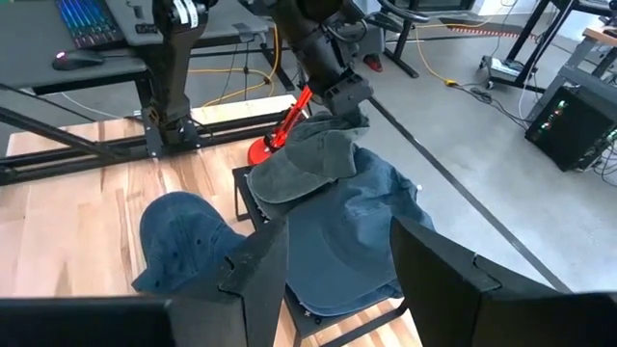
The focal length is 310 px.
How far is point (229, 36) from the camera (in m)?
1.069
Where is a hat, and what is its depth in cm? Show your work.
Location: (189, 239)
Opposite edges: (134, 287), (212, 207)
Apparent size = sqrt((212 - 134)^2 + (287 - 207)^2) = 112 px
Actual size: about 20.4 cm
Depth = focal length * actual size / apparent size = 310 * 20.4 / 112 = 56.5 cm
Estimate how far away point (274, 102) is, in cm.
103.5
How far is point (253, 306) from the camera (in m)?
0.064
